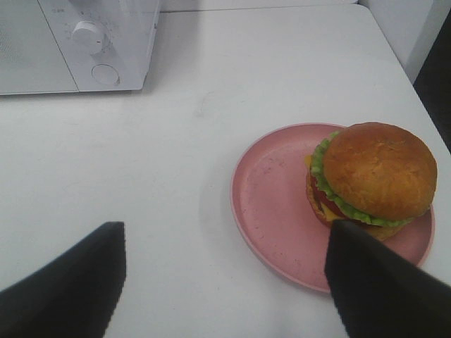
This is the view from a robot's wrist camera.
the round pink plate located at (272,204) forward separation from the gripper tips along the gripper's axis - 24.4 cm
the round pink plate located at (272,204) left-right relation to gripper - Right
